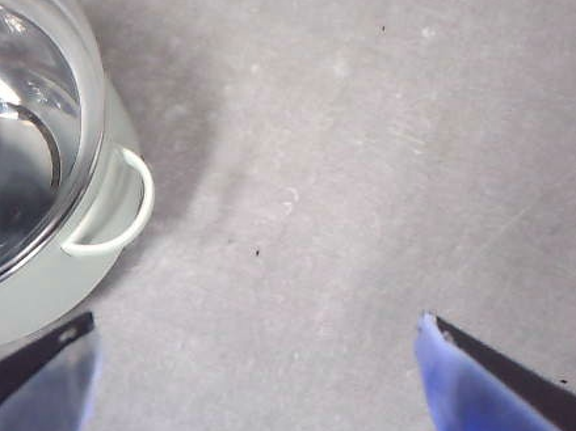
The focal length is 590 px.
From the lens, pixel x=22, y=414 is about 80 mm away.
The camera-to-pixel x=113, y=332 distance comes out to 445 mm.
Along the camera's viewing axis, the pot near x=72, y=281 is 383 mm out.
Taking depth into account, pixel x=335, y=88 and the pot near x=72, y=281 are 274 mm apart.
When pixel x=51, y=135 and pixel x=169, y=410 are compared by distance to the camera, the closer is pixel x=169, y=410.
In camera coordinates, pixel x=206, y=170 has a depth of 488 mm.
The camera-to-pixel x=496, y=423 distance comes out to 84 mm.
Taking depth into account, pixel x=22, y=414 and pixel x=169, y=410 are 20 mm apart.
